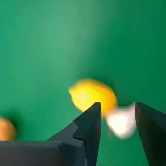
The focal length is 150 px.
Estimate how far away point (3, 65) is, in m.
0.242
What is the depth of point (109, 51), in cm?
24.2
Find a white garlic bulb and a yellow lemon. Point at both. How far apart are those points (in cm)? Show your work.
White garlic bulb: pixel (121, 121), depth ≈ 23.5 cm
Yellow lemon: pixel (92, 94), depth ≈ 21.7 cm
Gap across the image ≈ 6.3 cm
Depth gap = 23.5 - 21.7 = 1.8 cm
Total distance = sqrt(gap across the image^2 + depth gap^2) = sqrt(6.3^2 + 1.8^2) = 6.6 cm
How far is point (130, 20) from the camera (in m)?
0.231
